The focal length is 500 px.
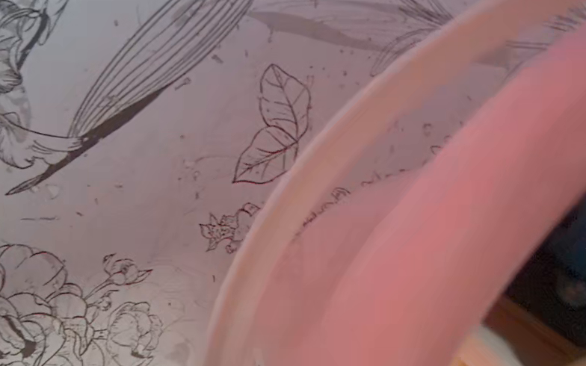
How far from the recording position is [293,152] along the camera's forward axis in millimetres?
281

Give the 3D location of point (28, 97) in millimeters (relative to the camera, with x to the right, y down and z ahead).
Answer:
(-141, -41, 272)

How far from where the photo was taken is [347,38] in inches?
11.81

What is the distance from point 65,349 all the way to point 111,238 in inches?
2.29

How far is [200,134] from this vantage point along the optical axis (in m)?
0.278

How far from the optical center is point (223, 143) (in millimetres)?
278

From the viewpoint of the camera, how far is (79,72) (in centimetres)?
27.8

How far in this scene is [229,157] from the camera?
10.90 inches

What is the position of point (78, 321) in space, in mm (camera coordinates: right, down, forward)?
(-111, 68, 249)

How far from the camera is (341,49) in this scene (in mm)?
298

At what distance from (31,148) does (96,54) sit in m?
0.059

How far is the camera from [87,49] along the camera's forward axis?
28.2 centimetres

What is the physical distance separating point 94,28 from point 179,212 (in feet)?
0.346

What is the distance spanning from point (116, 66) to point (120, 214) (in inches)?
3.00

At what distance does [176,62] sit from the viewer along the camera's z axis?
28.5 cm

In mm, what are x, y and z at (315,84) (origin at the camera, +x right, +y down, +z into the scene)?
(11, -49, 292)
